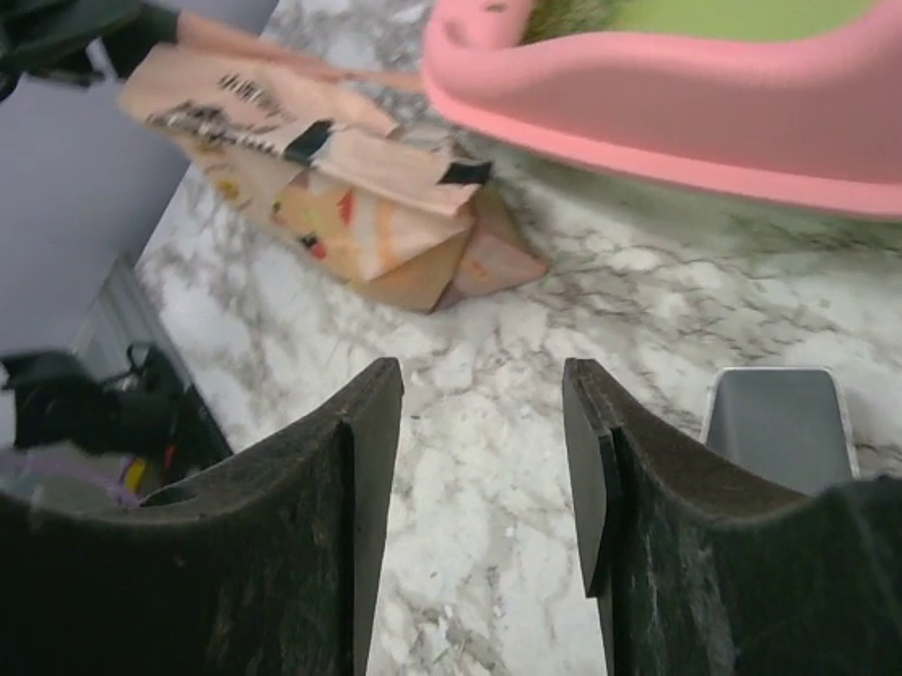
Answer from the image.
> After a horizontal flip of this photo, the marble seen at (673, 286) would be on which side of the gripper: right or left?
Left
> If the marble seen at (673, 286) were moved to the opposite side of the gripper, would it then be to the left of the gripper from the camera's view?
Yes
